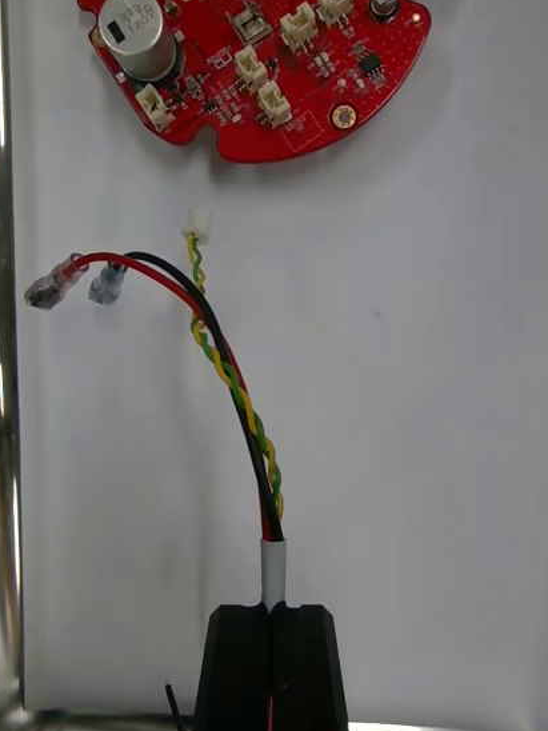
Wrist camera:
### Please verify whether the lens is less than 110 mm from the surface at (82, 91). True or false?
false

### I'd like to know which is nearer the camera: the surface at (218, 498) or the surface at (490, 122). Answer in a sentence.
In the comparison between the surface at (218, 498) and the surface at (490, 122), the closer to the camera is the surface at (490, 122).

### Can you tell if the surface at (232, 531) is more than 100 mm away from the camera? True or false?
true

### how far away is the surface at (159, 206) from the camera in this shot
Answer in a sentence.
From the look of it, the surface at (159, 206) is 159 mm from the camera.

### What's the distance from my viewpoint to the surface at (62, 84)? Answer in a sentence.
The camera's distance to the surface at (62, 84) comes out to 151 mm.

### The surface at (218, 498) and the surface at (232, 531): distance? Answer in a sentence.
The surface at (218, 498) and the surface at (232, 531) are 14 mm apart.

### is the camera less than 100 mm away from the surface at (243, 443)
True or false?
false

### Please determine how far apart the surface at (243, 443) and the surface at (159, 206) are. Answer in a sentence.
A string stretched from the surface at (243, 443) to the surface at (159, 206) would measure 80 mm.

